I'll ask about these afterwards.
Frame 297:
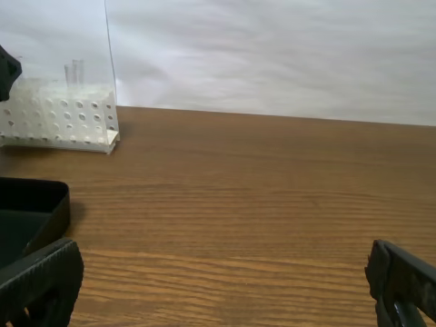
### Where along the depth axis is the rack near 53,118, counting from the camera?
About 45.1 centimetres.

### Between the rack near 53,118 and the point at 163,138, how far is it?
About 17.1 centimetres.

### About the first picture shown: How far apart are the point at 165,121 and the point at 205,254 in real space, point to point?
About 33.9 centimetres.

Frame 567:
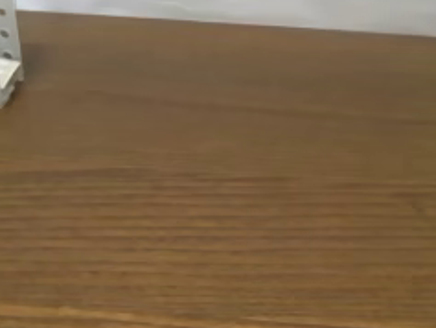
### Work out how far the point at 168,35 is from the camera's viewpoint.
About 59.5 centimetres.

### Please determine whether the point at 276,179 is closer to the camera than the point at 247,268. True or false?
False.

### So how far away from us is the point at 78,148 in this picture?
About 43.2 centimetres.

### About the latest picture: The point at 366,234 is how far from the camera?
About 37.5 centimetres.

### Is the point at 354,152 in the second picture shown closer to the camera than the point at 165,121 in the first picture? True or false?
True.

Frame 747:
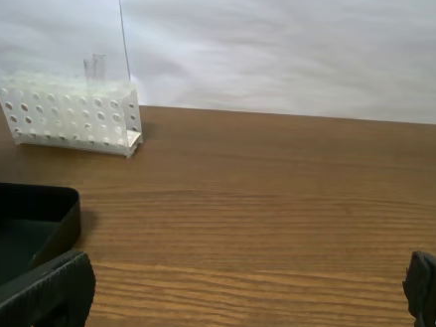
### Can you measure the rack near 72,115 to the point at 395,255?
About 44.1 centimetres.

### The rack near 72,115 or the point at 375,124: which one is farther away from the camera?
The point at 375,124.

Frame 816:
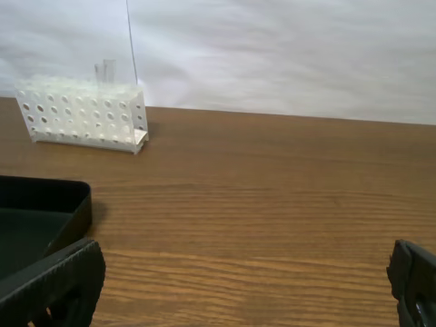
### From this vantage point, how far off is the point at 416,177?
About 44.1 centimetres.

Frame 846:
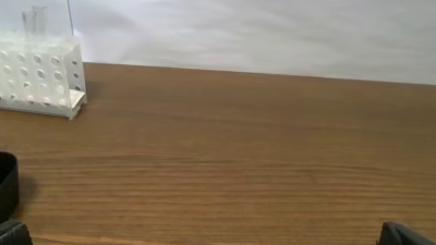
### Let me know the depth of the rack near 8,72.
About 43.3 centimetres.

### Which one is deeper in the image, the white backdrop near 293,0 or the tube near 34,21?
The white backdrop.

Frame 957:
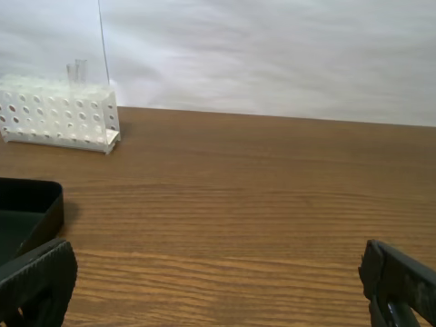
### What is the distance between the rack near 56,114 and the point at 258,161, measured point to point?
About 31.7 centimetres.

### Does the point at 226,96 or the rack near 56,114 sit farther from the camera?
The point at 226,96.

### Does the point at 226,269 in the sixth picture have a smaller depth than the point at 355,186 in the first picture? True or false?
True.

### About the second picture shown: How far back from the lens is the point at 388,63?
About 57.4 centimetres.

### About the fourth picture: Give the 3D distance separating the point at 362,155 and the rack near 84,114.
About 45.5 centimetres.

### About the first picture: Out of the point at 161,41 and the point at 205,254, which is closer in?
The point at 205,254.

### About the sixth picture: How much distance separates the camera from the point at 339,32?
About 55.4 centimetres.

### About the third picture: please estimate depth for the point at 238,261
About 31.8 centimetres.

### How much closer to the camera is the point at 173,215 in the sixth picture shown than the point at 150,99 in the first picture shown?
26.7 centimetres.

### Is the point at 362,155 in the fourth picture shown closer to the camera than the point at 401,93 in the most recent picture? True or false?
True.

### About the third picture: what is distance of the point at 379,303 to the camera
About 27.5 centimetres.

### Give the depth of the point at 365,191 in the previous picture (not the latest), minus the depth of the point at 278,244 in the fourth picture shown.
6.7 centimetres.

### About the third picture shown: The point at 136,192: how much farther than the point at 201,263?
About 9.7 centimetres.

